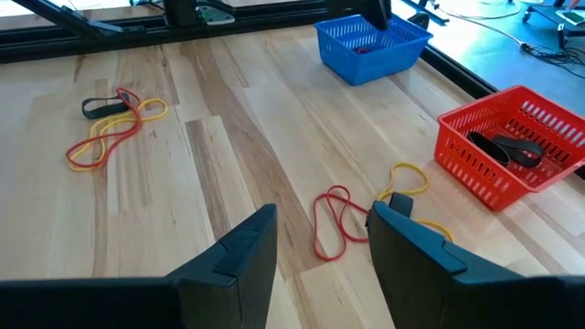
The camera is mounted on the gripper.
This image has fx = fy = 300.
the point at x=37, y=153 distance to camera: 12.6 inches
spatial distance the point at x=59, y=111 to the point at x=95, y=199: 6.6 inches
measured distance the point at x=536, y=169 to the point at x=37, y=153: 22.1 inches
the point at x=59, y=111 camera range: 14.6 inches
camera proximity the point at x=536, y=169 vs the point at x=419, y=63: the point at x=536, y=169
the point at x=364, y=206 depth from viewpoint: 11.8 inches
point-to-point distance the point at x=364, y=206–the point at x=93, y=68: 17.3 inches
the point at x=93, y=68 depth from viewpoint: 17.3 inches
